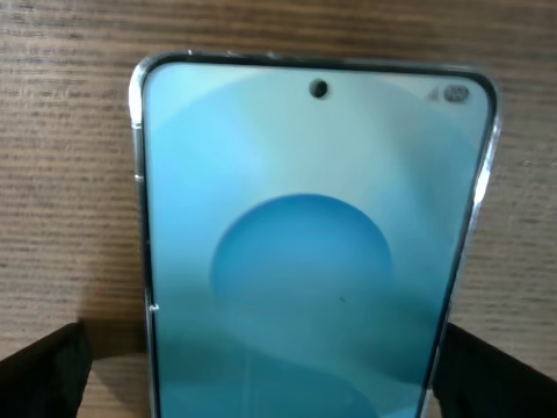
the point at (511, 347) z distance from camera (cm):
11
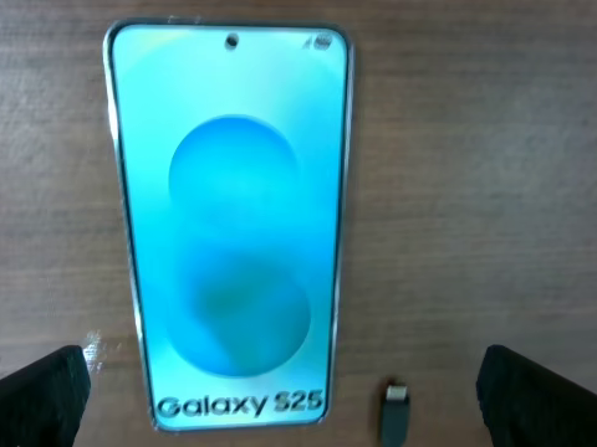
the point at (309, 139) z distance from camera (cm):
13
